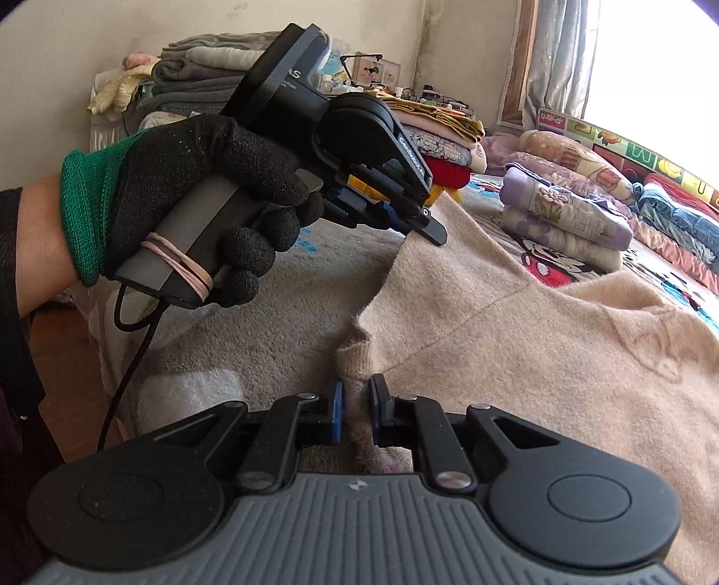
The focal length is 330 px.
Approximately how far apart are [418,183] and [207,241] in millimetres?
127

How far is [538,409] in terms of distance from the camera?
13.8 cm

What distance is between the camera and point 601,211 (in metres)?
0.38

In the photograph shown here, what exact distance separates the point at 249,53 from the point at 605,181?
1.32 meters

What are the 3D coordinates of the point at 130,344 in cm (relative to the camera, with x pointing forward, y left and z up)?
(17.9, 14.4, -2.6)

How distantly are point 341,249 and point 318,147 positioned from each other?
12.6cm

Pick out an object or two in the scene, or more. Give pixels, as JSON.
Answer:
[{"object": "beige fuzzy sweater", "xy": [517, 333]}]

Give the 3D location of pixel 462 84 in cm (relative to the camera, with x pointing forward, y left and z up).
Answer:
(170.1, -67.3, 137.4)

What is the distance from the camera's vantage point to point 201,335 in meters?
0.18

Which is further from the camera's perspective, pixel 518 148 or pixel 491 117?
pixel 491 117

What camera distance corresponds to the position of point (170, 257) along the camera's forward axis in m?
0.13

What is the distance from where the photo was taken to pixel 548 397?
0.14 m

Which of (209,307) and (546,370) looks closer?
(546,370)

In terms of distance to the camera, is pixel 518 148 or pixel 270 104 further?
pixel 518 148

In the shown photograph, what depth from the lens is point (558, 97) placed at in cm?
122.9

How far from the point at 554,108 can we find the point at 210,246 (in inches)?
72.93

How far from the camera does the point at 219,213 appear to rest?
0.477ft

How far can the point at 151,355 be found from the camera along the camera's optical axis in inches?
6.55
